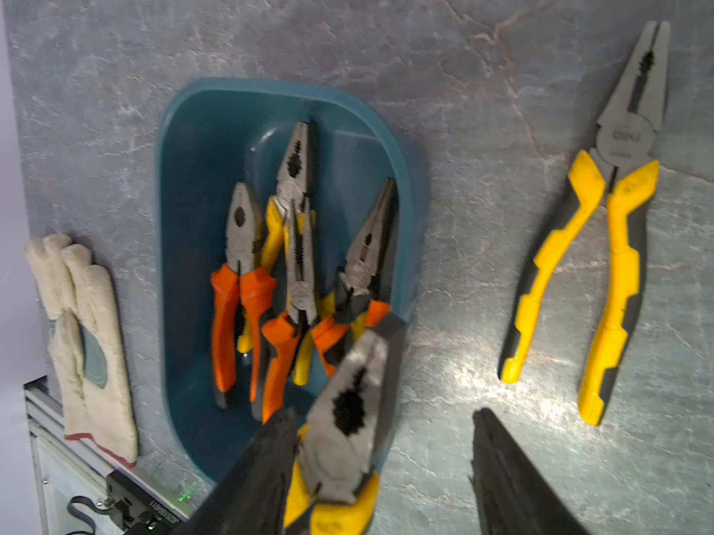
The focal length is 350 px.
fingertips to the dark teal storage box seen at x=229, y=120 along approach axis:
6.4 inches
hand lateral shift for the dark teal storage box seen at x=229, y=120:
3.8 inches left
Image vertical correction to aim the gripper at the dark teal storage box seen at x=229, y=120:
up
